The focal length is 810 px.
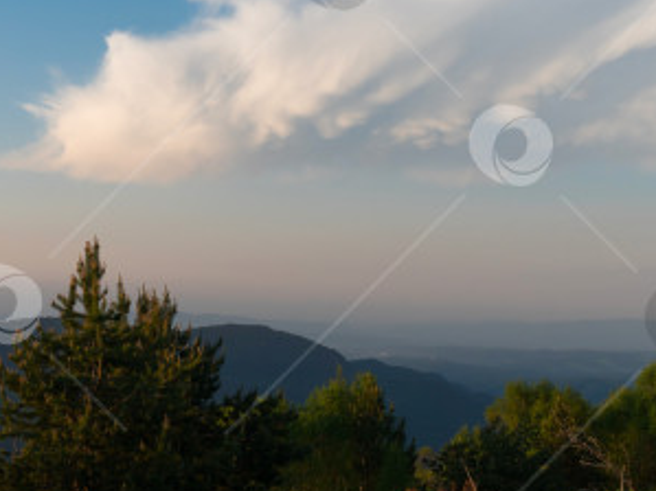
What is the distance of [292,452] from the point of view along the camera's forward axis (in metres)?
37.7

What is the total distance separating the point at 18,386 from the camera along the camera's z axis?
26.6 m

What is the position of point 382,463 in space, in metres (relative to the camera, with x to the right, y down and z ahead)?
(3.48, 18.02, 72.44)

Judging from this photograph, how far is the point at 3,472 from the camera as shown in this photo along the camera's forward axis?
2626 centimetres

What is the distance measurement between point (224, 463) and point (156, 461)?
16.7 ft

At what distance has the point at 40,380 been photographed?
1034 inches

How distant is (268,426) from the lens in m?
36.6

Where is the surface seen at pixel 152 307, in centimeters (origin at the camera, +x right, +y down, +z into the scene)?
(-775, 283, 3478)

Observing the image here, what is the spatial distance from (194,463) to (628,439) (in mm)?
59570

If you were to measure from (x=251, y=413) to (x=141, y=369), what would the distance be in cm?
806

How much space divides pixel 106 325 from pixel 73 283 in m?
1.95

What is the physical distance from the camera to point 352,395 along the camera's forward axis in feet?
242

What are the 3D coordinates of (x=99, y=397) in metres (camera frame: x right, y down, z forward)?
(-7.58, 5.10, 26.20)

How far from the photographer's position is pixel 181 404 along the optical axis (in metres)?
27.0

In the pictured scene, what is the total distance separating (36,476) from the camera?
84.3 feet

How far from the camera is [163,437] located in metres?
25.3

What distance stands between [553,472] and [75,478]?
118ft
